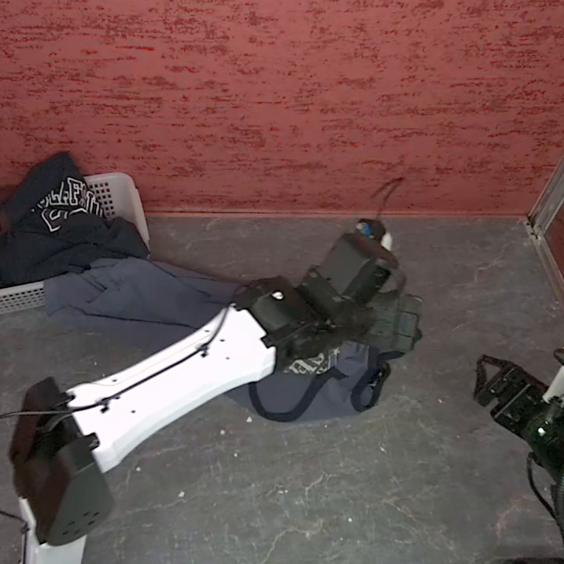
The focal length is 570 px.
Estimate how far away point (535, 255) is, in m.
1.220
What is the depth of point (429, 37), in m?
0.950
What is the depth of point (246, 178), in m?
1.197
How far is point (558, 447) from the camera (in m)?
0.612
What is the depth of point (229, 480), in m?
0.879
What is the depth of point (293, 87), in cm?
102.7
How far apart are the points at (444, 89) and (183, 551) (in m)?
0.882
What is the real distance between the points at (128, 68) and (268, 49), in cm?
24.6
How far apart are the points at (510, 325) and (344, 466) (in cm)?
43.4
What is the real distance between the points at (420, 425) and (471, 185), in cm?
55.0
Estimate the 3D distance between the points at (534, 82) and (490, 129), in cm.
11.1
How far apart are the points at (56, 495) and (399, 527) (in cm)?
57.5
